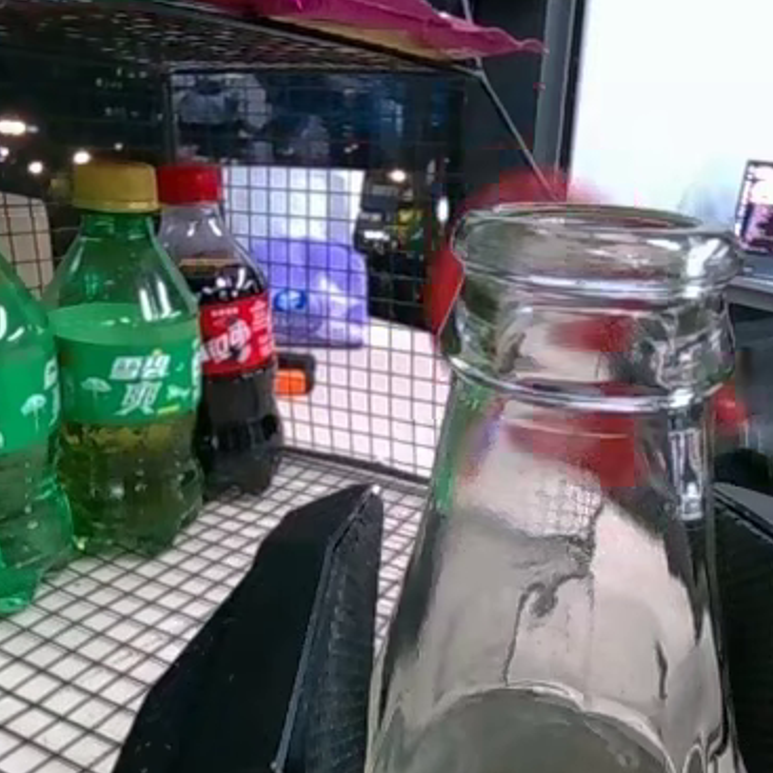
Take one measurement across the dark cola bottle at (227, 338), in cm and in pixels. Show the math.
Real size ≈ 16.0 cm
Edge pixels: (198, 165), (253, 493)
Size in pixels = √((253 - 198)² + (493 - 165)²) = 333 px
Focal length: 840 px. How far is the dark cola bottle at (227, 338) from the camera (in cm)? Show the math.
Distance from the camera = focal length × real size / size in pixels = 840 × 16.0 / 333 = 40.4 cm
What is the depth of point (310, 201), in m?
0.688
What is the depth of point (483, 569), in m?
0.089
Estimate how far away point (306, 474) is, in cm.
46.0
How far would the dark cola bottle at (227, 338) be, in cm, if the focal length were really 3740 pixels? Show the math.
Distance from the camera = focal length × real size / size in pixels = 3740 × 16.0 / 333 = 179.7 cm
